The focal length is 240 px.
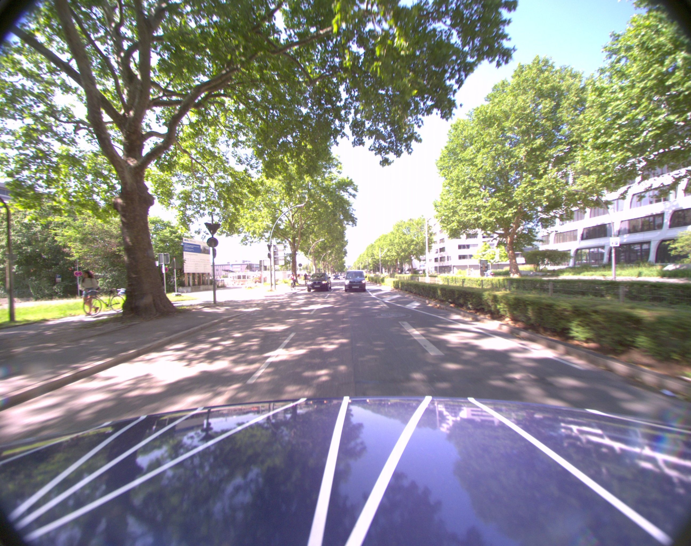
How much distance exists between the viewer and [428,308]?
10.9 m

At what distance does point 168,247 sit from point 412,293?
2726cm

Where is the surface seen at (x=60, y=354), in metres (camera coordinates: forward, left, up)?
(5.29, 6.24, -1.71)

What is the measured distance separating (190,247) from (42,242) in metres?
19.1

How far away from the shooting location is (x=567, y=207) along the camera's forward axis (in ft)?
98.7

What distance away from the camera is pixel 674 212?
30769 millimetres

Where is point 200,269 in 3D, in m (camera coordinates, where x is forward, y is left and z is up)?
(31.70, 19.17, 0.77)

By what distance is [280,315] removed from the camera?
10197 mm

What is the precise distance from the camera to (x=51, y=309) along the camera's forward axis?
10.9 metres

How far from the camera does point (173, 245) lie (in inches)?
1125

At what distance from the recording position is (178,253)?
32.0 meters

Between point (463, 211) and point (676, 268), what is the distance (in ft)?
60.9

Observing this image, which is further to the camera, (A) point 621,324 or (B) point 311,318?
(B) point 311,318

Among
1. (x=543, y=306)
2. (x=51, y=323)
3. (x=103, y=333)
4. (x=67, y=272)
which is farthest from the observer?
(x=67, y=272)

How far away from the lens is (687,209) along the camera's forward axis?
2928 centimetres

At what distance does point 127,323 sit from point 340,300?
31.2ft

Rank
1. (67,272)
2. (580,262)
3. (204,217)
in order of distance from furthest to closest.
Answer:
(580,262) → (67,272) → (204,217)

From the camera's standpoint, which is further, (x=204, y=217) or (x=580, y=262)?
(x=580, y=262)

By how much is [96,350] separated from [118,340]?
2.67 feet

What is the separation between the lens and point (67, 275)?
28149mm

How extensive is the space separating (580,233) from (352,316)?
53848mm

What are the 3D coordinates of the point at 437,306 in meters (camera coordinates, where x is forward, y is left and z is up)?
(10.76, -4.03, -1.35)

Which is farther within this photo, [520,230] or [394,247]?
[394,247]
